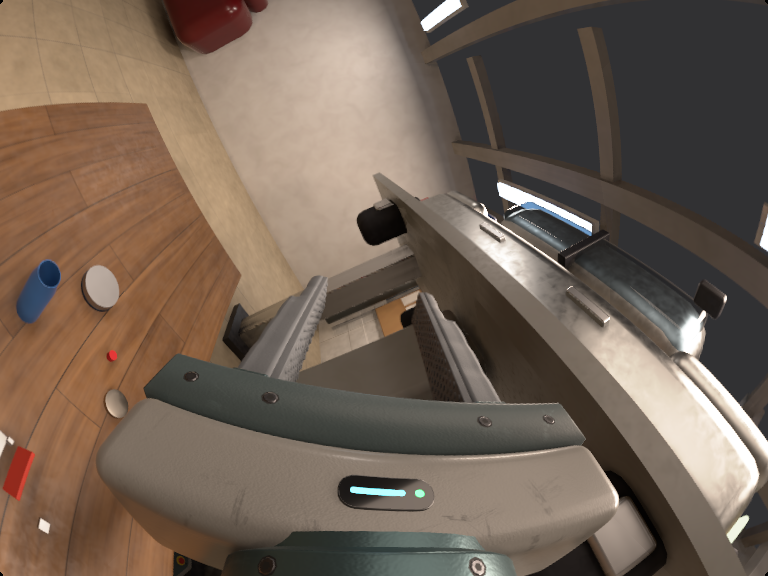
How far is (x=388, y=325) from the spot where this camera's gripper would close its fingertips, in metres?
4.670

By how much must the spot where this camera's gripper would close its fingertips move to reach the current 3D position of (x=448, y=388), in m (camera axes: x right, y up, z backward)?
(0.037, -0.034, 0.094)

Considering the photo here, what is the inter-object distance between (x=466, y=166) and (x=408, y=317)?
370.2cm

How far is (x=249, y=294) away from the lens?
325.0cm

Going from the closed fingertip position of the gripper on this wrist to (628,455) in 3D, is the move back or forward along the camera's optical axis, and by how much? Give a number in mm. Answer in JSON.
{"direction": "forward", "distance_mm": 180}

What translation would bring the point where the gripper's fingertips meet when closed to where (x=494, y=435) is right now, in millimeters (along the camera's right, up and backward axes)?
(39, -31, 141)

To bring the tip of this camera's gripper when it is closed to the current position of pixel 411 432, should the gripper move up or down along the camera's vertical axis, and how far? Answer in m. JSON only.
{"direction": "down", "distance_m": 0.027}

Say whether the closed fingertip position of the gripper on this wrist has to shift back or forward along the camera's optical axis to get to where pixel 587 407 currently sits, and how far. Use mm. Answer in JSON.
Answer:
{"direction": "forward", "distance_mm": 337}

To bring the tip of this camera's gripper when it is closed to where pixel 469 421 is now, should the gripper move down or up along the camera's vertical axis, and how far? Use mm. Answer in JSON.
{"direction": "down", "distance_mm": 28}

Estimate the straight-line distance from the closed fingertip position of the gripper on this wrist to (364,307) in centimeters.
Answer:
503.4

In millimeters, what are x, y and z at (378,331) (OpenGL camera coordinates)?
(-95, -751, -4925)

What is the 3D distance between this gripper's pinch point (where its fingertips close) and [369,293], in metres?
2.370

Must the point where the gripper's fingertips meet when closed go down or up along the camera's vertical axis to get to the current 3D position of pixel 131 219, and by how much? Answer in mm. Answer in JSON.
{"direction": "up", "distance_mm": 243}

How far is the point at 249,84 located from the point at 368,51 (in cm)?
204.7

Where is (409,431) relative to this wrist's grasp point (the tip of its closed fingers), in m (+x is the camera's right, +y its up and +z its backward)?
(0.016, -0.027, 0.143)

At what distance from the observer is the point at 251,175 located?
4.364m

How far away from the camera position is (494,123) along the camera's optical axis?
332.4 centimetres

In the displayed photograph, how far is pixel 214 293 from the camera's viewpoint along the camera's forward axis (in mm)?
1117

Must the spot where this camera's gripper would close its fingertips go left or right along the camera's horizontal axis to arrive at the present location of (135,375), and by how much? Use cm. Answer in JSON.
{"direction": "left", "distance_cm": 65.1}

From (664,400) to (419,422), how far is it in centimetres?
113.2
